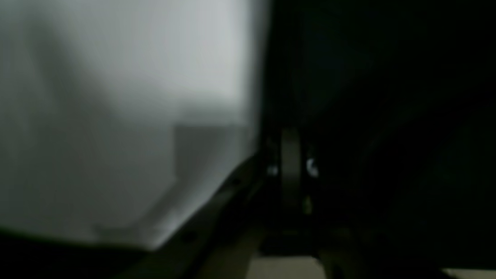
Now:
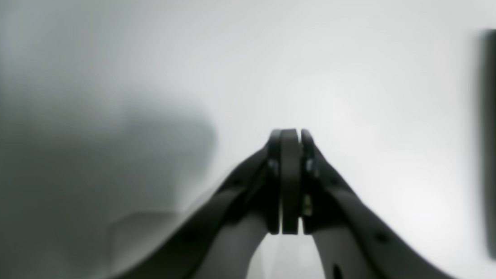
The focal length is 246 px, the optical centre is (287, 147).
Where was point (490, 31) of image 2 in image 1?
out of view
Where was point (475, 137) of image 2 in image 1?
out of view
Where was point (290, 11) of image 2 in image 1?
out of view
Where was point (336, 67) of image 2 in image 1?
out of view
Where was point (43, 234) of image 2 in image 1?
[164, 131]
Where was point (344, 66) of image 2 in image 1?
out of view
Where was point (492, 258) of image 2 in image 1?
out of view
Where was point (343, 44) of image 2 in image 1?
out of view
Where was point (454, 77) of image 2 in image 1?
out of view
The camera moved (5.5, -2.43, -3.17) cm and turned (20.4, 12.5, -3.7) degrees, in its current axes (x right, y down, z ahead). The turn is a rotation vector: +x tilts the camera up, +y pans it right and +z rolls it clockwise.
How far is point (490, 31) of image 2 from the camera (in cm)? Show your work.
Match in image 1: out of view, so can't triangulate
Estimated depth ≈ 19.3 cm
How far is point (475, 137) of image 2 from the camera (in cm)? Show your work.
Match in image 1: out of view, so can't triangulate
Estimated depth ≈ 18.8 cm
